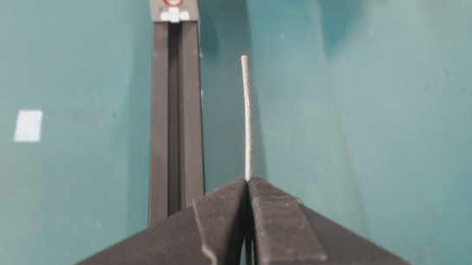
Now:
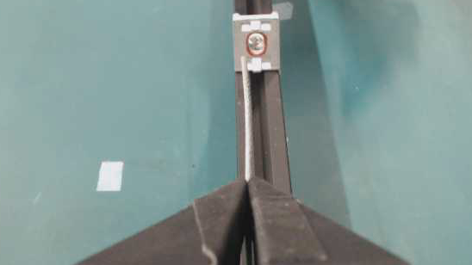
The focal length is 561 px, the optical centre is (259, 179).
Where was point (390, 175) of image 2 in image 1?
[308, 126]
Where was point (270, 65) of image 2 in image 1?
[188, 16]
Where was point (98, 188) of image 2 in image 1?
[16, 138]
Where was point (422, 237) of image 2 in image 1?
[334, 188]
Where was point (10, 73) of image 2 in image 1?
out of view
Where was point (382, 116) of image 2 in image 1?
[304, 67]
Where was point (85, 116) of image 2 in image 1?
[2, 63]
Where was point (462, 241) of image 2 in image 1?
[370, 191]
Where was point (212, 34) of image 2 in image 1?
out of view
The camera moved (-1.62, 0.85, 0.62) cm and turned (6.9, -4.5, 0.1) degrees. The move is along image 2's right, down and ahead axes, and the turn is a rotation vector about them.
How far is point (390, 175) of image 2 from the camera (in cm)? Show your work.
Same point in image 1: (308, 126)
Lens distortion: small
Corrected for the turn = (308, 126) rotated by (-6.9, 4.5, -0.1) degrees = (353, 193)
Shift in x = 353 - 390 = -37 px
Pixels from centre = 353 - 259 = 94 px
Depth = (focal length * move right - pixels from centre * move ahead) / shift = (561 * (-1.62) - 94 * 0.62) / (-37) = (-908.82 - 58.28) / (-37) = -967.1 / (-37) = 26.1 cm
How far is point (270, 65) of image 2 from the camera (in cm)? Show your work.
Same point in image 1: (188, 16)
Lens distortion: small
Corrected for the turn = (188, 16) rotated by (-6.9, 4.5, -0.1) degrees = (234, 88)
Shift in x = 234 - 270 = -36 px
Pixels from centre = 234 - 259 = -25 px
Depth = (focal length * move right - pixels from centre * move ahead) / shift = (561 * (-1.62) - (-25) * 0.62) / (-36) = (-908.82 - (-15.5)) / (-36) = -893.32 / (-36) = 24.8 cm
